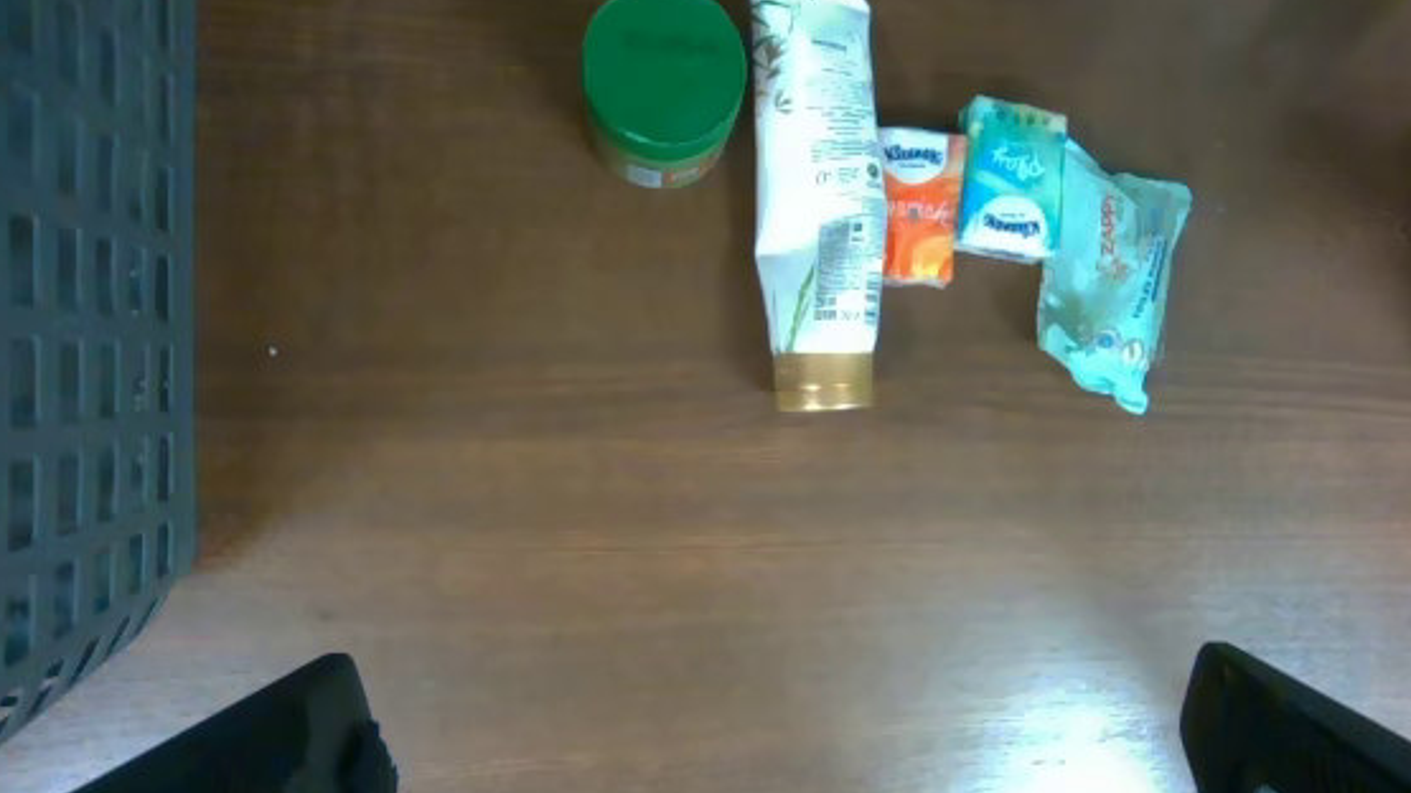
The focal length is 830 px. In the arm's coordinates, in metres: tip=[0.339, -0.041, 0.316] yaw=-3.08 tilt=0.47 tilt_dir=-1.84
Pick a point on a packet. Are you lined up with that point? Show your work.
Packet: pixel (1104, 275)
Spot straight below the gripper: (675, 464)
Offset right in the image ≈ 0.210 m
Offset up in the image ≈ 0.096 m
Image right, in the arm's axes = (cos(yaw), sin(yaw)) = (cos(-3.08), sin(-3.08)) = (-0.998, -0.062)
Image up, in the arm's axes = (-sin(yaw), cos(yaw)) = (0.062, -0.998)
Move = offset right * image right + offset up * image up = 0.210 * (-0.998, -0.062) + 0.096 * (0.062, -0.998) = (-0.204, -0.109) m
Target = tip + move = (0.339, -0.041) + (-0.204, -0.109) = (0.135, -0.150) m
Length of the move = sqrt((-0.204)^2 + (-0.109)^2) = 0.231 m
Lined up (within 0.02 m)? 0.231 >= 0.02, so no
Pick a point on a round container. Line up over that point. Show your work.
Round container: pixel (664, 54)
Spot straight below the gripper: (675, 464)
Offset right in the image ≈ -0.008 m
Offset up in the image ≈ 0.171 m
Image right, in the arm's axes = (cos(yaw), sin(yaw)) = (cos(-3.08), sin(-3.08)) = (-0.998, -0.062)
Image up, in the arm's axes = (-sin(yaw), cos(yaw)) = (0.062, -0.998)
Move = offset right * image right + offset up * image up = -0.008 * (-0.998, -0.062) + 0.171 * (0.062, -0.998) = (0.019, -0.170) m
Target = tip + move = (0.339, -0.041) + (0.019, -0.170) = (0.358, -0.211) m
Length of the move = sqrt(0.019^2 + (-0.170)^2) = 0.171 m
Lined up before the move (within 0.02 m)? 0.171 >= 0.02, so no
